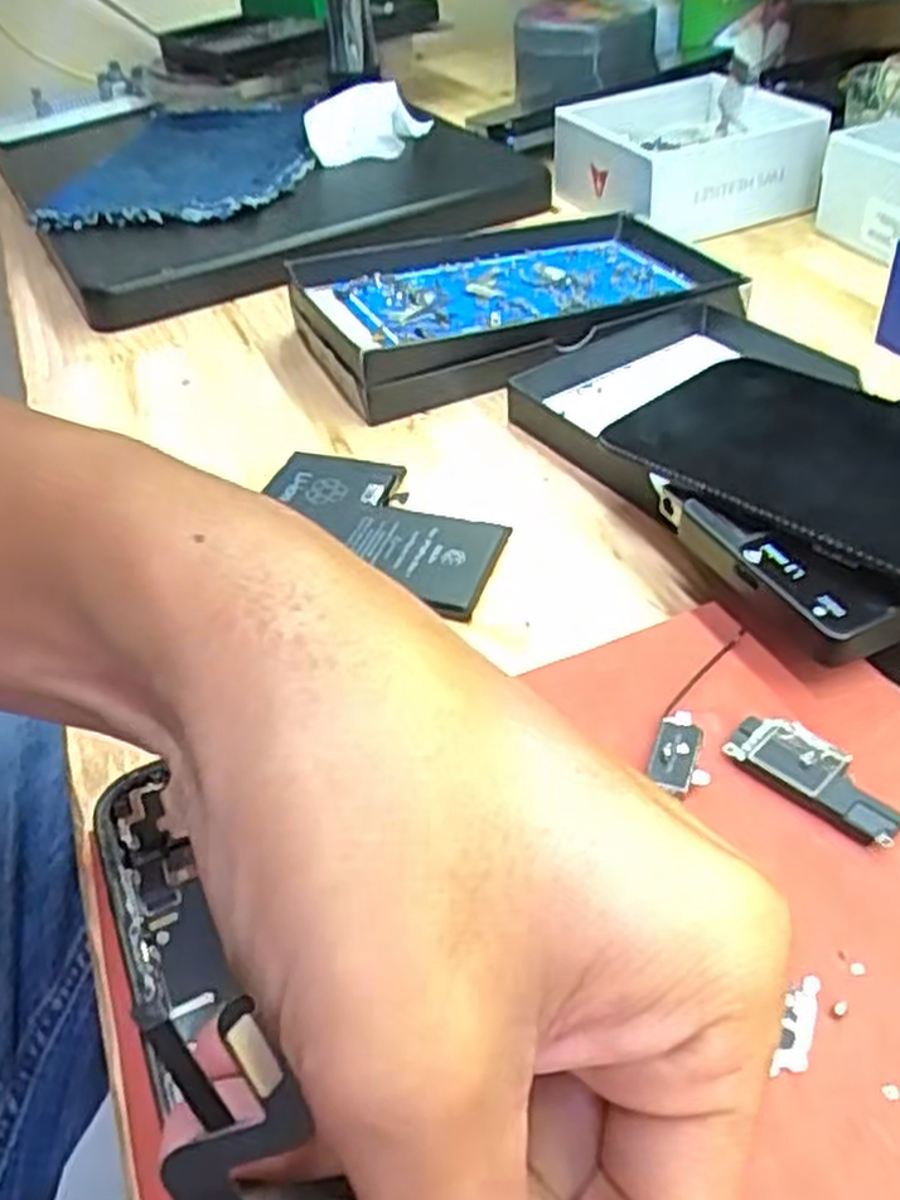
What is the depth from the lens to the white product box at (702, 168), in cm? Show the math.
Opposite edges: (553, 189), (831, 127)
Actual size across the view ≈ 14.6 cm
Size in the image = √((831 − 553)² + (189 − 127)²) = 285 px
Focal length ≈ 940 px
Distance = focal length × actual size / size in the image = 940 × 14.6 / 285 = 48.2 cm
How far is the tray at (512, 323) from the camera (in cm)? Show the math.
Opposite edges: (311, 355), (723, 265)
Actual size across the view ≈ 18.5 cm
Size in the image = √((723 − 311)² + (355 − 265)²) = 422 px
Distance = focal length × actual size / size in the image = 940 × 18.5 / 422 = 41.2 cm
